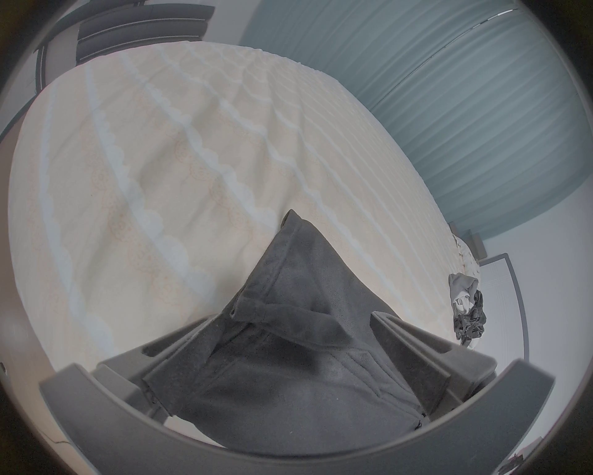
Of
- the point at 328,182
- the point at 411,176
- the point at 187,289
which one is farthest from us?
the point at 411,176

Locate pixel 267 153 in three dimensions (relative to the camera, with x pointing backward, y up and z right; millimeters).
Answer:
(-175, 100, -33)

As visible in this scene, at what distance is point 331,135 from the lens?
0.293 meters

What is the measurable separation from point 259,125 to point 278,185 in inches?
3.88

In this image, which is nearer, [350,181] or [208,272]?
[208,272]

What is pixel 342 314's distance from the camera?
0.472 feet

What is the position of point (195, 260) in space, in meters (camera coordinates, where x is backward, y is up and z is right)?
(-0.102, -0.016, -0.072)

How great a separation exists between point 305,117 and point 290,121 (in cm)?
6.4

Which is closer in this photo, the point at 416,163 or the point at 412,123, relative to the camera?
the point at 412,123

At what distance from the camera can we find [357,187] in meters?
0.263

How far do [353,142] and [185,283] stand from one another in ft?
1.414

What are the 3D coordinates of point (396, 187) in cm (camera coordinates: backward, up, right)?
(-40.6, 14.4, 29.1)

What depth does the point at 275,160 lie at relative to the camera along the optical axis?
177 mm

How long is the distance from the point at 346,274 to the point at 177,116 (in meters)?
0.258

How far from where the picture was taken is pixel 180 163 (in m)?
0.115

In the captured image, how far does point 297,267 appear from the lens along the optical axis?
13.4 cm

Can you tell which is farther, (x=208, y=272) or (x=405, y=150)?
(x=405, y=150)

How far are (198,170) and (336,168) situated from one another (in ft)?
0.672

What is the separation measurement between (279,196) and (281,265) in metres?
0.073

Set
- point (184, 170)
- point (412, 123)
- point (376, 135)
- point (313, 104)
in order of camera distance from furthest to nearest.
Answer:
point (412, 123) > point (376, 135) > point (313, 104) > point (184, 170)

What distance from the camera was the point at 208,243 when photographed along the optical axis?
0.365ft

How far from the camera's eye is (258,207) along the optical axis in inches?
5.62

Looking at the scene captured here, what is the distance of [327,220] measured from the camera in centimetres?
18.9
